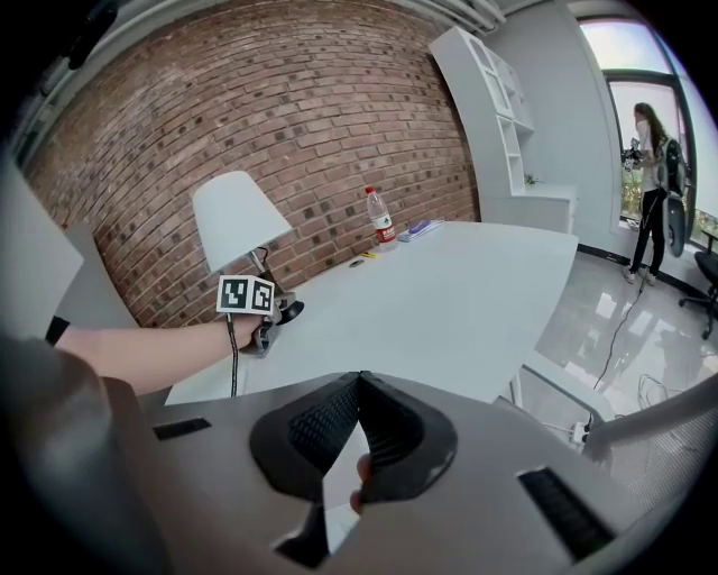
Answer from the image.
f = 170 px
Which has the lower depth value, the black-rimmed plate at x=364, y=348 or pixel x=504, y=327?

No black-rimmed plate in view

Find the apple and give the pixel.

Apple not found

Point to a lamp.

x=238, y=219

